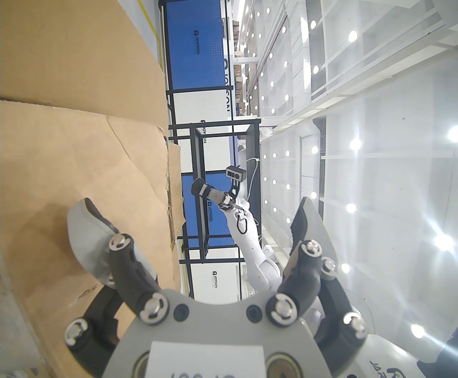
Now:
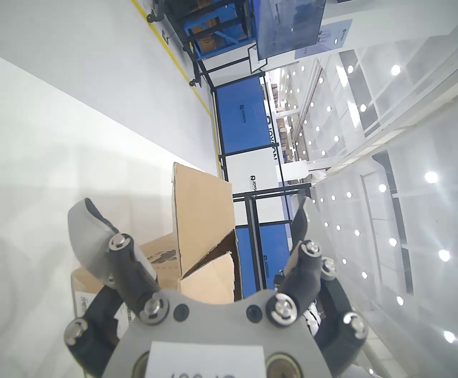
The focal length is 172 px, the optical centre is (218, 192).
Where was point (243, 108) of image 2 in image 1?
[197, 34]
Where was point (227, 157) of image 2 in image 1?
[175, 94]
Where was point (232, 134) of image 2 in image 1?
[182, 68]
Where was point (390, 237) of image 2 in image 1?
[312, 191]
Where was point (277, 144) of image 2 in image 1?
[231, 87]
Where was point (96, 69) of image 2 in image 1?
out of view
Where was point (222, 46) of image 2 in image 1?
out of view
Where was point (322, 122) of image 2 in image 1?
[277, 78]
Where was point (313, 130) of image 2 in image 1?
[267, 84]
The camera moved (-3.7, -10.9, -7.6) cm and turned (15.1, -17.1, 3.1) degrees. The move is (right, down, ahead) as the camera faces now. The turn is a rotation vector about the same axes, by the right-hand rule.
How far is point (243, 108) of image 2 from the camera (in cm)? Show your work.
Same point in image 1: (197, 34)
Lens distortion: too large to triangulate
Depth by eye ~ 338.5 cm
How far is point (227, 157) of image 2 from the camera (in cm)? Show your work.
Same point in image 1: (175, 94)
Lens distortion: small
Without the rotation = (175, 94) rotated by (-15.1, 17.1, -3.1) degrees = (226, 150)
Disparity in y = 150 - 157 = -7 px, too small to triangulate
Depth by eye ~ 343.4 cm
